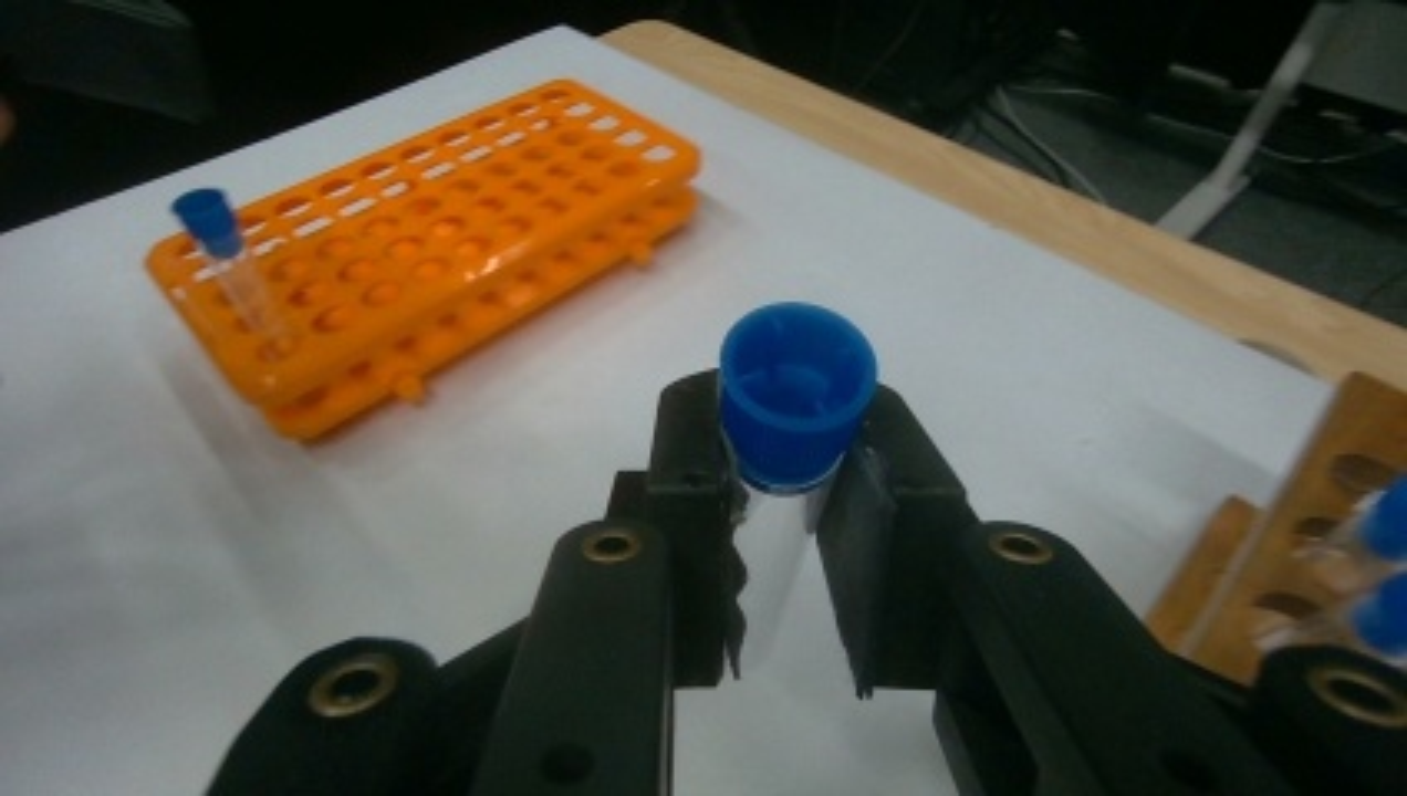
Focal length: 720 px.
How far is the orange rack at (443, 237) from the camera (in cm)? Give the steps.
Real size: about 23.9 cm
Edges: (209, 354), (696, 151)
Size in pixels = sqrt((696 - 209)^2 + (354 - 151)^2) = 528 px
Depth = focal length * real size / size in pixels = 720 * 23.9 / 528 = 32.6 cm
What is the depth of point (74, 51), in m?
0.169
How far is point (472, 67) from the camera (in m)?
0.546
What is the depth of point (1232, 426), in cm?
31.6
